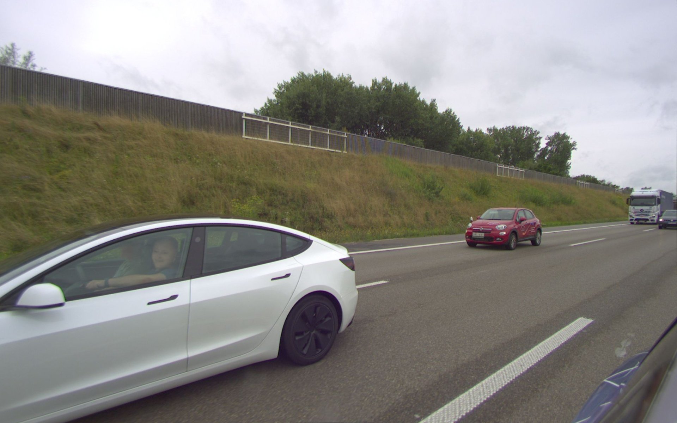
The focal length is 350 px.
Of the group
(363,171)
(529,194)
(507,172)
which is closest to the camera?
(363,171)

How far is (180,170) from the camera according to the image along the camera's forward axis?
61.7 feet

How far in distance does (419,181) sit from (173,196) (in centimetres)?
2385

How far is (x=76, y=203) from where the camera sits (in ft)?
45.5

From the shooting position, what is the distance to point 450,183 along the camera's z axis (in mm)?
37704

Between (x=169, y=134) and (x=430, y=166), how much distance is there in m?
27.1

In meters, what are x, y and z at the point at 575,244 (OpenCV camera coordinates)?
(10.17, 1.52, 14.75)

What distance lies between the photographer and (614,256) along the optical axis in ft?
37.1

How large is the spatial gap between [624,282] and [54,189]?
1863cm

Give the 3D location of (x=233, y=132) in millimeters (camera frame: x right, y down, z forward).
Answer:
(-7388, -5321, 25878)

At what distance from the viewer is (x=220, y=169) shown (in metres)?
20.5

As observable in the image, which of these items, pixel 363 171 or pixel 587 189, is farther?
pixel 587 189

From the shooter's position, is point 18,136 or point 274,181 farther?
point 274,181

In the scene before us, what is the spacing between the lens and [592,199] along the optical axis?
66.5 metres

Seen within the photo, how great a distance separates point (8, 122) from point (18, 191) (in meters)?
4.83

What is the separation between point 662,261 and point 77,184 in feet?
68.7

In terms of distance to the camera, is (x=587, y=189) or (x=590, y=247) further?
(x=587, y=189)

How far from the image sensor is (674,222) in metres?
29.3

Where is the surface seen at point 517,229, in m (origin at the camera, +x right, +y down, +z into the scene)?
(7.06, 0.83, 13.50)

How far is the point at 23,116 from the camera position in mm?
16459

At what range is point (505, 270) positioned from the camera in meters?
8.52

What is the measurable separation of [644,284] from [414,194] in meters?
23.8

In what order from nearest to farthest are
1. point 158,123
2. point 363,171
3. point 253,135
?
point 158,123 → point 253,135 → point 363,171
